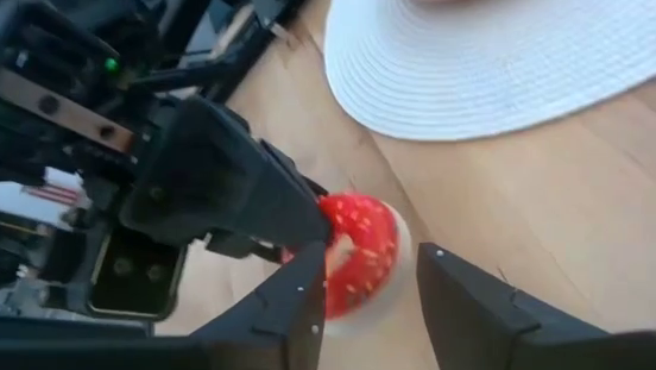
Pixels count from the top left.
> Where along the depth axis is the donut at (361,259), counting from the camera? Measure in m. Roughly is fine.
0.13
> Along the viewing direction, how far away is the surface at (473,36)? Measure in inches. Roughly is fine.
9
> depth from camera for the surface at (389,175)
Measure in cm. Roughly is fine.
26
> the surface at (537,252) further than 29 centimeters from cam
nope
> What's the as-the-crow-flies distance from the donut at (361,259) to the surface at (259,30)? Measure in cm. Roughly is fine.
42
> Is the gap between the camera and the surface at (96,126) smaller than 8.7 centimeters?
nope
